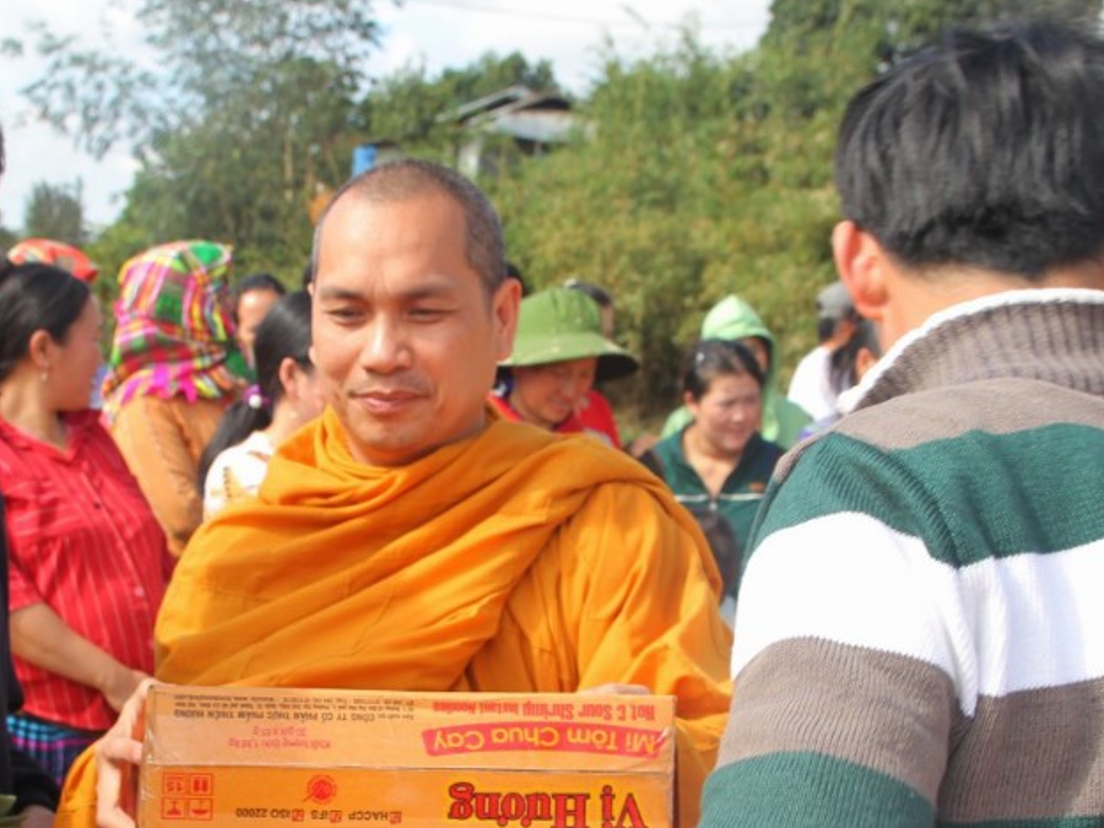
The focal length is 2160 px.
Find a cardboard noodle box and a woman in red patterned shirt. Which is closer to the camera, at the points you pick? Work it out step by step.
Cardboard noodle box: pixel (409, 768), depth ≈ 157.2 cm
Woman in red patterned shirt: pixel (64, 517), depth ≈ 303.3 cm
Comparison: 157.2 < 303.3
Answer: cardboard noodle box
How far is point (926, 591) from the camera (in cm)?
123.5
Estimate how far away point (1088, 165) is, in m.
1.336
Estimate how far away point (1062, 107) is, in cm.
133.8
